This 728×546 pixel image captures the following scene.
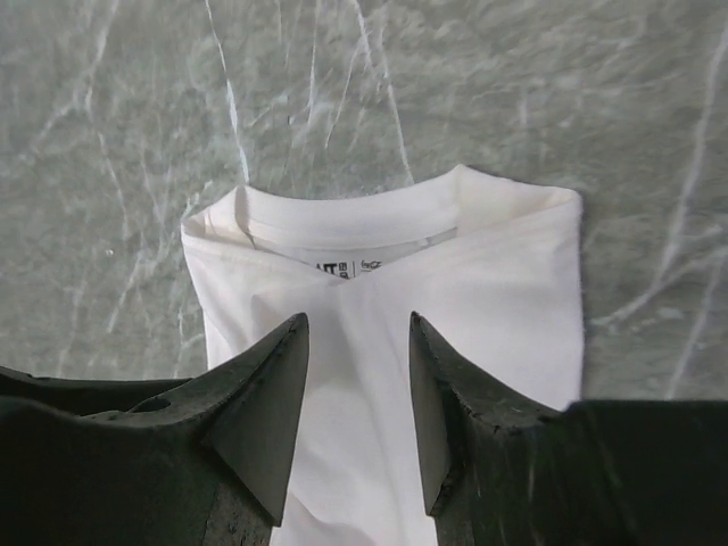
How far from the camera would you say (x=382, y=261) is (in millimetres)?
258

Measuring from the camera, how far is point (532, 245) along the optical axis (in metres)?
0.221

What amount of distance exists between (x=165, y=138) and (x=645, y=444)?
34.6 centimetres

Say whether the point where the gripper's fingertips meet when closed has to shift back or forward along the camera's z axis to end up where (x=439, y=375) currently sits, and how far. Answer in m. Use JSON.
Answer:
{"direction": "back", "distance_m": 0.057}

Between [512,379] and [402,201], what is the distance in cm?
11.2

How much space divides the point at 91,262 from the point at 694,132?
16.30 inches

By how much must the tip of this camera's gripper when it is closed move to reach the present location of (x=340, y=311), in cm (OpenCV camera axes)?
(-1.4, 0.6, 12.4)

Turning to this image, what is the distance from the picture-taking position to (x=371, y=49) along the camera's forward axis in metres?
0.246

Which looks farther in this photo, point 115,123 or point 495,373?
point 115,123

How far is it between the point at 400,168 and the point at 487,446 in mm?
215

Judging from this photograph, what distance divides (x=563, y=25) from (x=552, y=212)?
0.087 metres

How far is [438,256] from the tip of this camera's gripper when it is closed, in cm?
10.6

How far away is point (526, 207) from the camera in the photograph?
21.8 centimetres

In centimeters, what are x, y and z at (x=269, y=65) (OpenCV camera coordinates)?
(-6.4, -12.6, 27.4)

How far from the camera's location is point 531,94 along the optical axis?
0.707 feet

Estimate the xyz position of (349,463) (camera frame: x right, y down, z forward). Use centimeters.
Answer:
(-1.4, 12.0, 27.8)

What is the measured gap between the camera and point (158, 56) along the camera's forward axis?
1.017 ft

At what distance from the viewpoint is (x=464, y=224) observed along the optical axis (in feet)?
0.763

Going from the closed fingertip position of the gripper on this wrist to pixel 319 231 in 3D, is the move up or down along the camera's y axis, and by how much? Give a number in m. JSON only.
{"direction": "up", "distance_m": 0.042}

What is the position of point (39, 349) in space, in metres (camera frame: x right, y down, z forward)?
(-0.312, 0.074, 0.413)

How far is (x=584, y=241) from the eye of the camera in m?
0.215

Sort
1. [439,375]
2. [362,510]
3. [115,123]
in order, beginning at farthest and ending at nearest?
[115,123]
[362,510]
[439,375]

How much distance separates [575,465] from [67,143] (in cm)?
43.7

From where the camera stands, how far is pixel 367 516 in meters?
0.277

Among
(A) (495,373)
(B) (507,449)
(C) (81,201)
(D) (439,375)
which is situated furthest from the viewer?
(C) (81,201)

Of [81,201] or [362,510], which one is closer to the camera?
[362,510]

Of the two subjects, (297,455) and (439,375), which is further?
(297,455)
